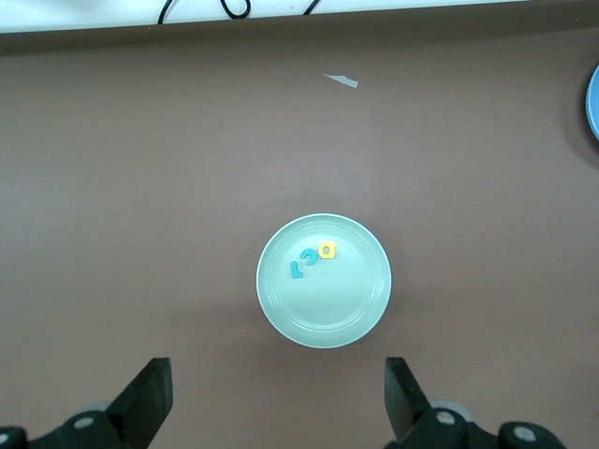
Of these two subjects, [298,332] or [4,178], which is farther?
[4,178]

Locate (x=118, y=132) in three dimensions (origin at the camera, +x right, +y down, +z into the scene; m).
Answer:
(-0.291, -0.152, 0.570)

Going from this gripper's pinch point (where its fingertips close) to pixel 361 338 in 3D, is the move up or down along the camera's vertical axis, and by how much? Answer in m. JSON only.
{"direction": "down", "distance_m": 0.105}

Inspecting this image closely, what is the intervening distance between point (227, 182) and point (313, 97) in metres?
0.187

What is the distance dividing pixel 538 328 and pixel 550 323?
0.020 meters

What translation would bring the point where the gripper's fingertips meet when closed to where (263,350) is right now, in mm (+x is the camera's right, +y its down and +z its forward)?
(-50, 125, 392)

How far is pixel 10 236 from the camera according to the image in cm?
57.3

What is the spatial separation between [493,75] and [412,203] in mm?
235

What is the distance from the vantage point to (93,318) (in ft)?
1.857

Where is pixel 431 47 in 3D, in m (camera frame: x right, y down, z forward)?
(0.201, -0.281, 0.558)

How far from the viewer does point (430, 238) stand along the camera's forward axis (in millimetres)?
552

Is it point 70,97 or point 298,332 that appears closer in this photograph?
point 298,332

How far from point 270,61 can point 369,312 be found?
416mm

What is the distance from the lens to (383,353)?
551 mm

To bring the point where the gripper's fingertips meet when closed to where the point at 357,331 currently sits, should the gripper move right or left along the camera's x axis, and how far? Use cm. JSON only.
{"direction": "right", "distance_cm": 9.1}

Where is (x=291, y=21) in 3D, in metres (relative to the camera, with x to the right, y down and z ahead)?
(-0.017, -0.327, 0.566)

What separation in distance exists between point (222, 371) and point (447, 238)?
403 mm

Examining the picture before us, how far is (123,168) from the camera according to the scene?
0.569 m

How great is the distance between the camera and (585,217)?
546 millimetres

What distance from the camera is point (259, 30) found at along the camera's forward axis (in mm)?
567

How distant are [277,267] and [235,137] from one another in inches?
8.35

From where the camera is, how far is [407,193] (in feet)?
1.819

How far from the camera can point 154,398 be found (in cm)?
13.3

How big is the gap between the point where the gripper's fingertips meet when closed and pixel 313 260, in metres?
0.386
